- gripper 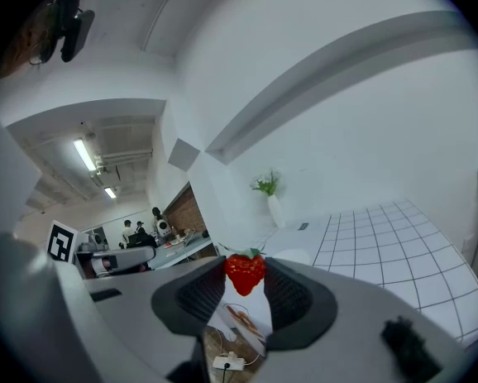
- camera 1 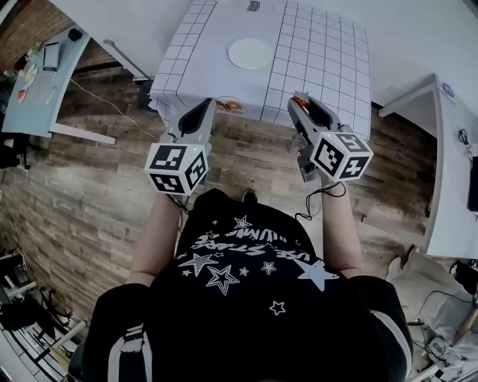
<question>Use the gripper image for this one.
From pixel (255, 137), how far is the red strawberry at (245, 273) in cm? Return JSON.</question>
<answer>{"estimate_cm": 82}</answer>
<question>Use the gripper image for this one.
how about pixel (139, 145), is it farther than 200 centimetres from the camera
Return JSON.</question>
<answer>{"estimate": true}</answer>
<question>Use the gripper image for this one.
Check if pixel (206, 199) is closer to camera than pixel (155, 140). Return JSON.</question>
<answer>{"estimate": true}</answer>
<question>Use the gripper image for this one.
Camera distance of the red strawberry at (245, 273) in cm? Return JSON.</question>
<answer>{"estimate_cm": 9}</answer>
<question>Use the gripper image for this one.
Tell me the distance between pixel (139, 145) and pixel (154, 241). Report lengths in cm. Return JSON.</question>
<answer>{"estimate_cm": 230}</answer>
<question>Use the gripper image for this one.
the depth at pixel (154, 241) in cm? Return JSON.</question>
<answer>{"estimate_cm": 194}</answer>
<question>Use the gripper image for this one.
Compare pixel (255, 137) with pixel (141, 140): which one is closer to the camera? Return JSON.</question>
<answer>{"estimate": "pixel (255, 137)"}</answer>
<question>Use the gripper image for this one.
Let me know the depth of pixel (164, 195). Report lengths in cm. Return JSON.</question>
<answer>{"estimate_cm": 249}</answer>
